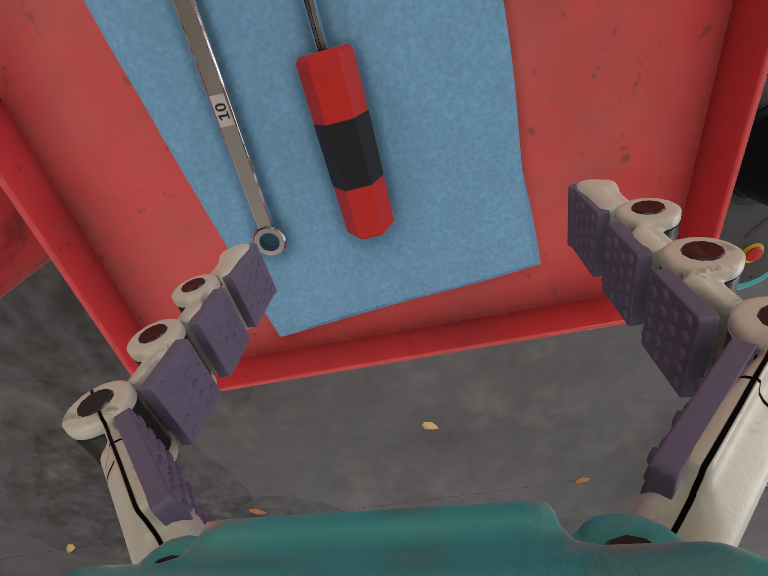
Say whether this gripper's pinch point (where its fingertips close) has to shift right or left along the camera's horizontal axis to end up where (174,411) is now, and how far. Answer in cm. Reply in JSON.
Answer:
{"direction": "left", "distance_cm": 6.0}

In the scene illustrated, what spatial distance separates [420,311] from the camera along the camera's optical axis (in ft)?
1.027

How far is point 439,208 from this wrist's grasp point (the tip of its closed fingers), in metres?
0.127

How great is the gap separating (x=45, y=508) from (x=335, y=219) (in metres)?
2.066

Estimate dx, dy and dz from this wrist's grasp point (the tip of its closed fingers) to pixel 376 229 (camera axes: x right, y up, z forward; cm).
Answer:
(-1.3, 2.0, 9.6)

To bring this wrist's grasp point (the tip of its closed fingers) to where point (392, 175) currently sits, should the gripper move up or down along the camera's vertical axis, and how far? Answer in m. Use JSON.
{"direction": "up", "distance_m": 0.054}

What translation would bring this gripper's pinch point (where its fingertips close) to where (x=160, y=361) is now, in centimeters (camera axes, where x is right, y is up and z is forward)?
(-6.5, -3.3, -4.5)

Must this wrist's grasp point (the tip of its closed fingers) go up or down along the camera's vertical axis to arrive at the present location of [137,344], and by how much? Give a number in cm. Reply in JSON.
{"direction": "down", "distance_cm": 3.0}

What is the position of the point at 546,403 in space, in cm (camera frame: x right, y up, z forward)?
(57.1, -40.6, 145.8)

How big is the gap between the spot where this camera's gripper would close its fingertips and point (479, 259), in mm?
151

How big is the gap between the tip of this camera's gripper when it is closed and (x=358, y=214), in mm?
97

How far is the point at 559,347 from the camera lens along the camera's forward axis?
4.333 ft

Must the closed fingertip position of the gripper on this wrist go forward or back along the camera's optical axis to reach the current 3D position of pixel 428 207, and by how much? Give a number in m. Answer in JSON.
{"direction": "forward", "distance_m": 0.118}

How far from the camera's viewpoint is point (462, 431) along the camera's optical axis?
1.512 metres

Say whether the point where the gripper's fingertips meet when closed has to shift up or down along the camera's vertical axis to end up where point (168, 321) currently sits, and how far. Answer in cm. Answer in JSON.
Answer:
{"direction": "down", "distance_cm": 2.4}

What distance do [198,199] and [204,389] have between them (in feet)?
0.586

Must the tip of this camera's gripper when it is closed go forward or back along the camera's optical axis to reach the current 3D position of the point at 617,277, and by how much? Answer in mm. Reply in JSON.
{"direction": "back", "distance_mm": 39}

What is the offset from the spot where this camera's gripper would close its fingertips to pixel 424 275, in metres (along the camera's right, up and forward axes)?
(0.020, -0.006, 0.144)

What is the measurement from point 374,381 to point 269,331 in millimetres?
1075

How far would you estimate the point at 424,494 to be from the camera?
171.0 centimetres
